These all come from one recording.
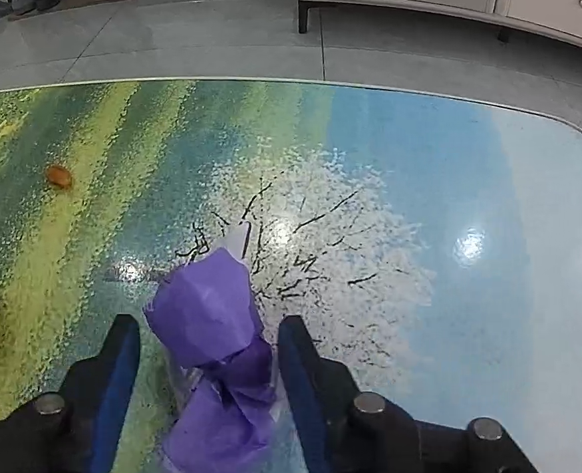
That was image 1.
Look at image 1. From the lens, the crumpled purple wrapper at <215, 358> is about 10.1 centimetres away.
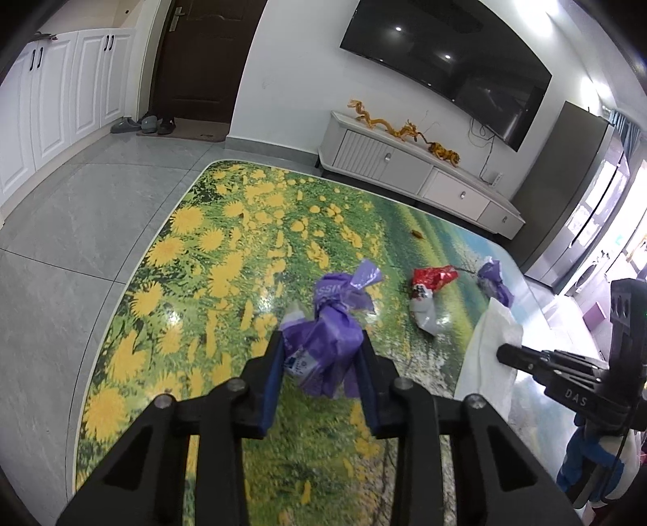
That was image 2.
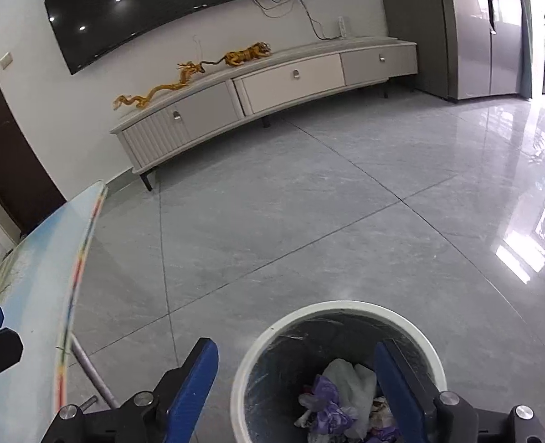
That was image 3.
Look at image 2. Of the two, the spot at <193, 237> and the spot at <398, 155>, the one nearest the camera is the spot at <193, 237>.
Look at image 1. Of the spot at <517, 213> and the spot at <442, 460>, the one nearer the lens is the spot at <442, 460>.
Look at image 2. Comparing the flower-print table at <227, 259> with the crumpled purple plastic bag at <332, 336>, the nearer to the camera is the crumpled purple plastic bag.
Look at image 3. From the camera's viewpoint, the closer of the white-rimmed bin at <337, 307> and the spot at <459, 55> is the white-rimmed bin at <337, 307>.
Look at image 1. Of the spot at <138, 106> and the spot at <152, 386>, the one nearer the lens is the spot at <152, 386>.
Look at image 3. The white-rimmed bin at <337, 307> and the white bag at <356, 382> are 13.9 centimetres apart.
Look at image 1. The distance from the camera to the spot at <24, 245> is 15.3 centimetres.
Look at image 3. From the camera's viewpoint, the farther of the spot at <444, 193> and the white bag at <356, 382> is the spot at <444, 193>.
